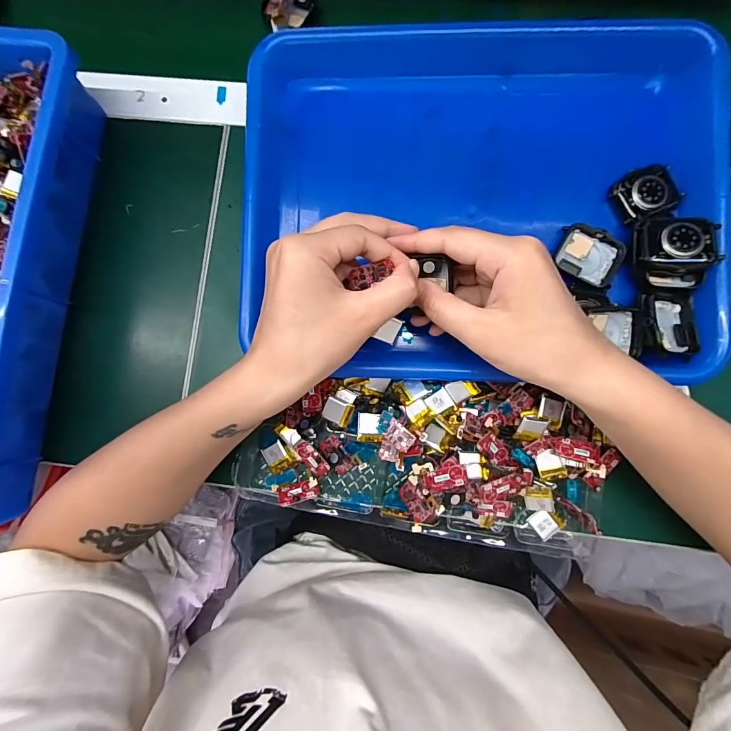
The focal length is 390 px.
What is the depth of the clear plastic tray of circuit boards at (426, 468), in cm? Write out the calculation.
Edge pixels: (237, 451), (598, 519)
Physical size ≈ 26.5 cm
Size in the image = √((598 - 237)² + (519 - 451)²) = 367 px
Distance from the camera = focal length × physical size / size in the image = 390 × 26.5 / 367 = 28.2 cm
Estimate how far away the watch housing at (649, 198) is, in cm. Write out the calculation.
Edge pixels: (615, 210), (673, 179)
Physical size ≈ 4.7 cm
Size in the image = √((673 - 615)² + (210 - 179)²) = 66 px
Distance from the camera = focal length × physical size / size in the image = 390 × 4.7 / 66 = 27.8 cm
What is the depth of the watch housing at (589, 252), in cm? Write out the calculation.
Edge pixels: (561, 241), (617, 269)
Physical size ≈ 4.5 cm
Size in the image = √((617 - 561)² + (269 - 241)²) = 63 px
Distance from the camera = focal length × physical size / size in the image = 390 × 4.5 / 63 = 27.9 cm
